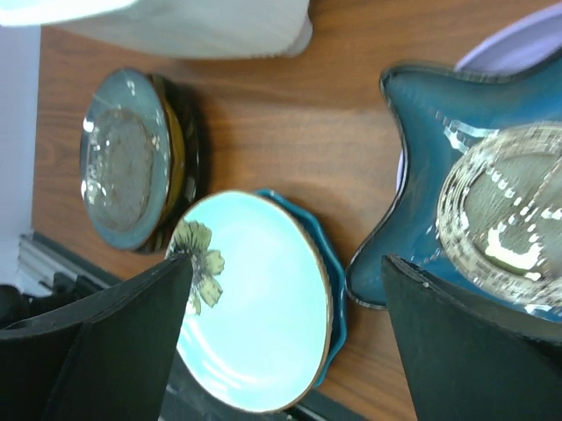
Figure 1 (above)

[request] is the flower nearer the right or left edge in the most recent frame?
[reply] Left
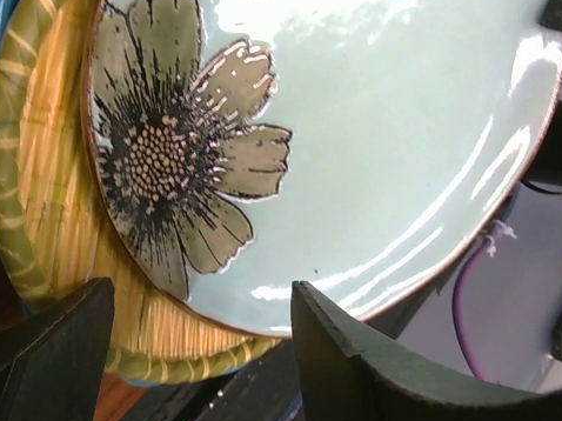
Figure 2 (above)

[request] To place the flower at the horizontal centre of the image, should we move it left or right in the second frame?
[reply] Right
